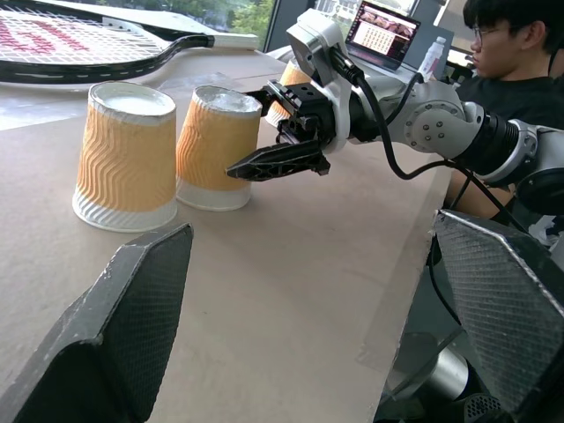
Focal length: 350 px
**Depth reading at the person near 502,52? (in mm)**
865 millimeters

**When you look at this photo, can you tell me which of the two, the point at 431,131 or the point at 46,19, is positioned farther away from the camera that took it?**
the point at 46,19

**Depth estimate for the point at 479,150, please. (in mm)**
322 millimeters

**Under 700 millimeters from the camera, the point at 189,141?**
yes

**Give the depth of the point at 272,194 relative to the camera. (in mm)**
341 millimeters

**Next, the distance between the person near 502,52 and the point at 479,150. (in mm)**
743 millimeters

